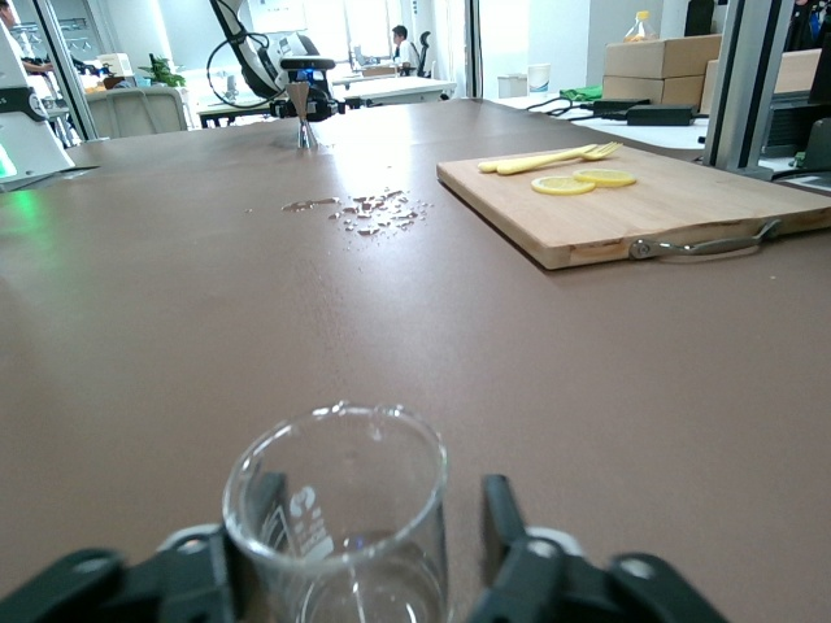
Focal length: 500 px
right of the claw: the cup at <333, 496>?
nope

